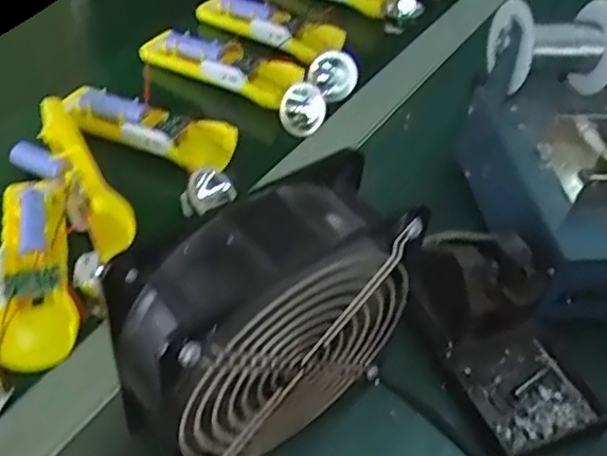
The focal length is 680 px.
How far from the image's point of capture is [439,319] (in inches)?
16.32

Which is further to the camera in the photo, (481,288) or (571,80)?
(571,80)

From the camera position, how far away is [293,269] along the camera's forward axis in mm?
277

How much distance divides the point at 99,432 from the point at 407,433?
17.4 cm

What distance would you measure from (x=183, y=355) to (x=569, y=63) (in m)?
0.31

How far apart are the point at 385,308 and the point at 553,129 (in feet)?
0.61

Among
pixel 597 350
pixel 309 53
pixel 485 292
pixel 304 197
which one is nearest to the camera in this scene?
pixel 304 197

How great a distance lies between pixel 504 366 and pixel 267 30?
334mm

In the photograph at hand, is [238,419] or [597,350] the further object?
[597,350]

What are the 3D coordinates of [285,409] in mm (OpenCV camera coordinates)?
(-9, 94, 350)

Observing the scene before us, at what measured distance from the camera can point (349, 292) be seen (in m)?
0.31

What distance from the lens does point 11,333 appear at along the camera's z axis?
38.8 cm

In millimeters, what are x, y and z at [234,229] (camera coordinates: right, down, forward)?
(-29, 1, 285)

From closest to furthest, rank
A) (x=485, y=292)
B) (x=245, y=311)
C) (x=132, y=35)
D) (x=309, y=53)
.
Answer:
(x=245, y=311) < (x=485, y=292) < (x=309, y=53) < (x=132, y=35)

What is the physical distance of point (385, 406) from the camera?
0.40 metres

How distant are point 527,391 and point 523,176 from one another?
5.05 inches

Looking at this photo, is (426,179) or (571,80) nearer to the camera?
(571,80)

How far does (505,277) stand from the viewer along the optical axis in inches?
14.98

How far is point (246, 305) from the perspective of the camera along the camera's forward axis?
263 millimetres

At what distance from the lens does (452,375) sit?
405mm

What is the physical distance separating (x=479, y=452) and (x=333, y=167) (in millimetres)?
189

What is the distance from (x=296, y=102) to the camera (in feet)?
1.75

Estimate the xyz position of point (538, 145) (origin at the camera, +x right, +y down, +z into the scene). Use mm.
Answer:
(145, -51, 430)
